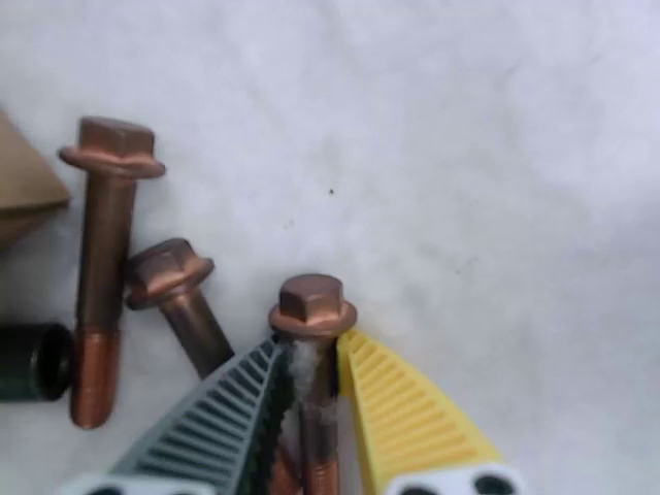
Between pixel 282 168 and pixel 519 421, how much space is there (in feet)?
0.33

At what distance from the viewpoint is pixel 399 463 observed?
0.08 meters

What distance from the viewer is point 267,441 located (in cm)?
9.5

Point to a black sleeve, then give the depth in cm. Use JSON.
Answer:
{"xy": [30, 361], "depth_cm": 10.9}

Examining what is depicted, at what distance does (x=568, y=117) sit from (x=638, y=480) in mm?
114

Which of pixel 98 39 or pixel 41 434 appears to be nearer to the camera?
pixel 98 39

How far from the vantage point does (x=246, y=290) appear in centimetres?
12.4

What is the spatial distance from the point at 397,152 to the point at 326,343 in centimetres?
5.1

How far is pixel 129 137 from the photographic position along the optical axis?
0.10 meters

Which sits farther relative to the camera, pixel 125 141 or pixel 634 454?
pixel 634 454

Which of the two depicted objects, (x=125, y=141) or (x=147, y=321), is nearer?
(x=125, y=141)

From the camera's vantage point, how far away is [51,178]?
11.2 centimetres

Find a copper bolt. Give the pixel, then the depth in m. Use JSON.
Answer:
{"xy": [310, 305], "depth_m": 0.106}

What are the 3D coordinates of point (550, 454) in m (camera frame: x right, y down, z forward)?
(0.065, 0.062, 0.140)

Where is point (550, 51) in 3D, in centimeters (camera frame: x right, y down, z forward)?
(5.4, -4.8, 11.5)

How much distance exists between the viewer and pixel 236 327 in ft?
0.41

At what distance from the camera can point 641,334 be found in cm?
13.4

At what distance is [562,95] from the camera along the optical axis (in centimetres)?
11.8

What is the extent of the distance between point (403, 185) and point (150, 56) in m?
0.07
